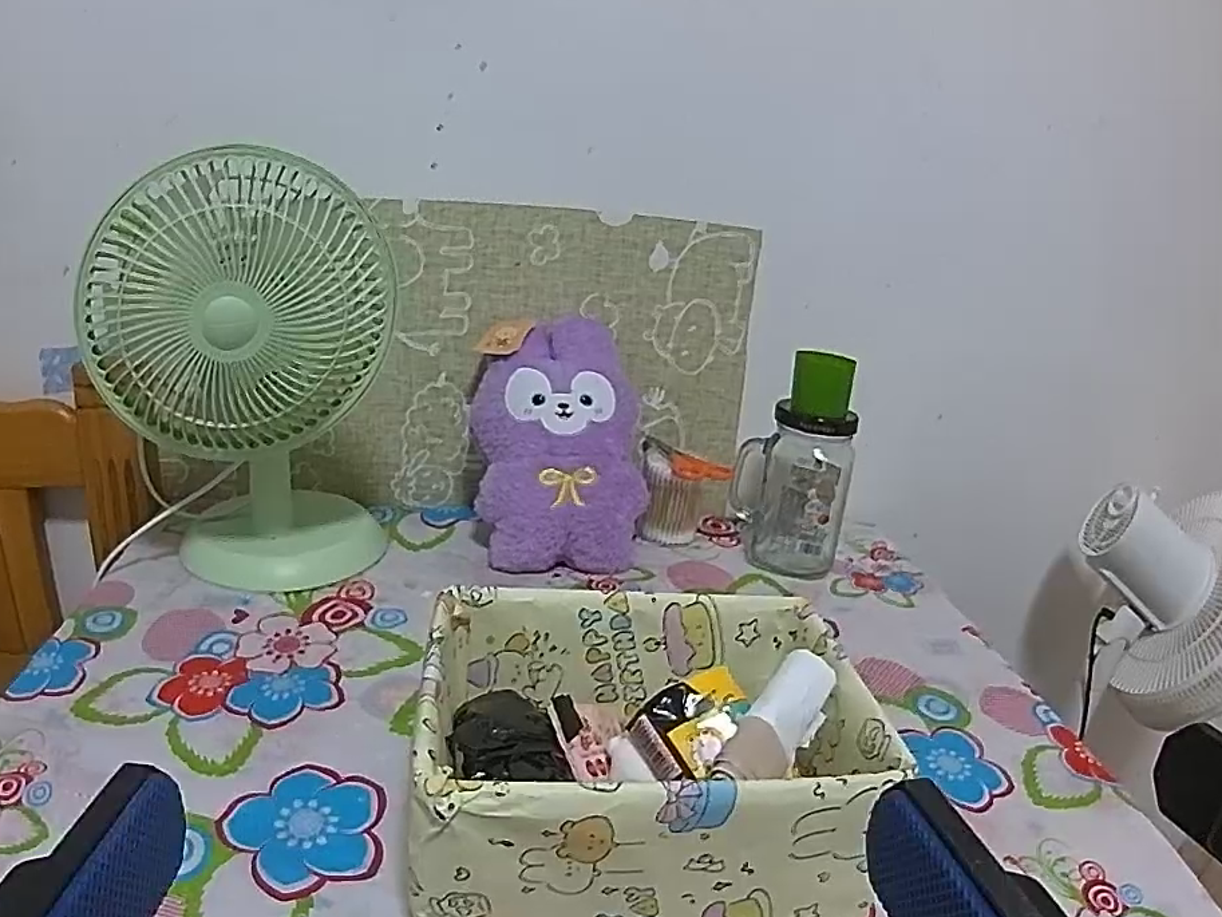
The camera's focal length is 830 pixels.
Operator: If the white floor fan is tapped gently on its left side as the camera sees it, so it shifts a bit, are the purple plush toy and the white floor fan further apart or closer together afterwards?
Robot: Further apart.
Operator: If the white floor fan rolls and bumps the purple plush toy, does the purple plush toy get pushed left or right as the camera sees it?
Robot: Left.
Operator: If the photo were flipped upside down, which of the white floor fan or the purple plush toy would end up nearer the bottom edge?
Robot: The purple plush toy.
